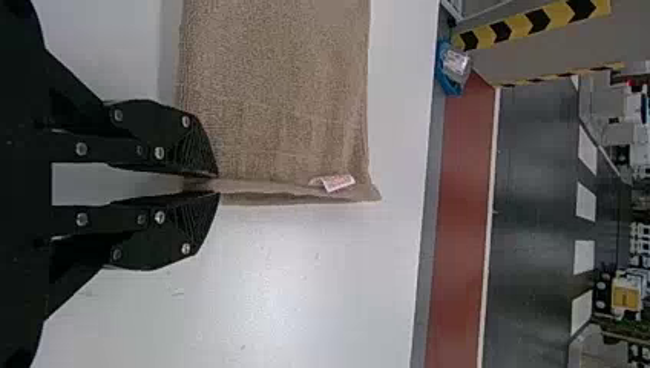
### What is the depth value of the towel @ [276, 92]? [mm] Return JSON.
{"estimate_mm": 235}

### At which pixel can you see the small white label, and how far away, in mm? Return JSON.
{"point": [338, 183], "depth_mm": 267}

